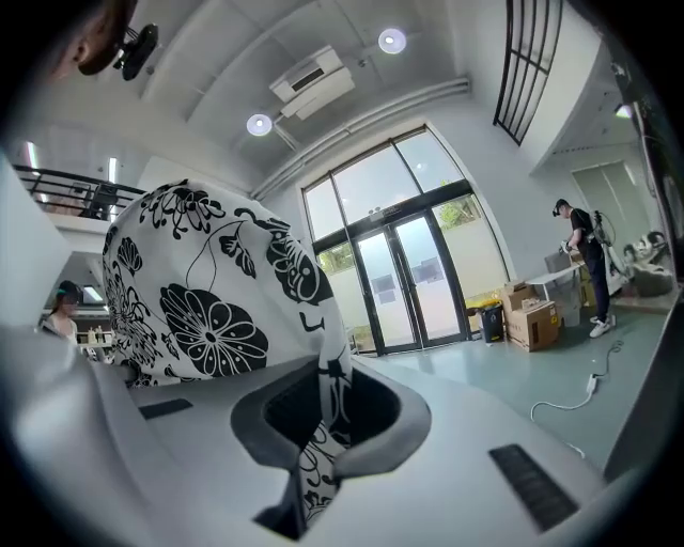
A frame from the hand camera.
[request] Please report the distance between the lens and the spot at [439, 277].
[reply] about 8.2 feet
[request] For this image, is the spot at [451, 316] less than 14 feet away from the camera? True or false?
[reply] true
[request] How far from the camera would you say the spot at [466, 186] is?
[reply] about 7.4 feet
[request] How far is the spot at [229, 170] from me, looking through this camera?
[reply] about 11.1 feet
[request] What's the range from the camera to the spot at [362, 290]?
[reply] about 10.2 feet
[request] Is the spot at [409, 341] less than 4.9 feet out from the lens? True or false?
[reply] false
